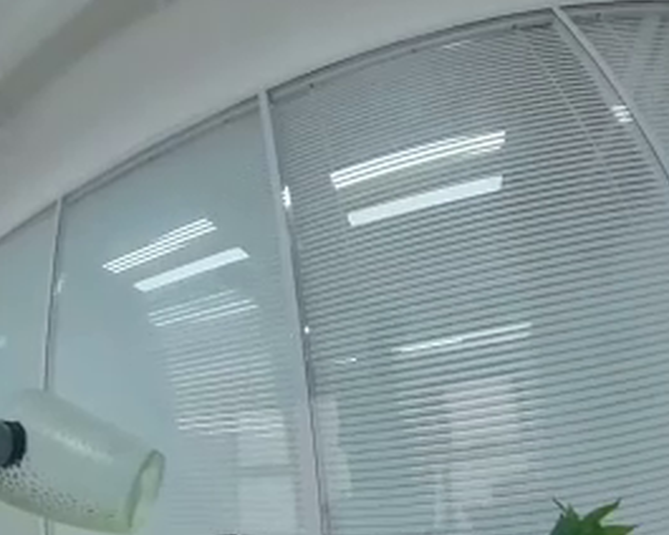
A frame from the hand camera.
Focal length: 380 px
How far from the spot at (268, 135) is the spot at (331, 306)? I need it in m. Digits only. 0.67
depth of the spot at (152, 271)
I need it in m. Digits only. 1.26
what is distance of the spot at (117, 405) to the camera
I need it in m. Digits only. 1.08
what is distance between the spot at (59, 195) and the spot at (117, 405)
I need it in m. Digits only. 1.18
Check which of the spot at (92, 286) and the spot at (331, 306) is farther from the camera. spot at (92, 286)
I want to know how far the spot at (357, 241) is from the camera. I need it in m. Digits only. 1.10
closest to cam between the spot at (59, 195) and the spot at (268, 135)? spot at (268, 135)
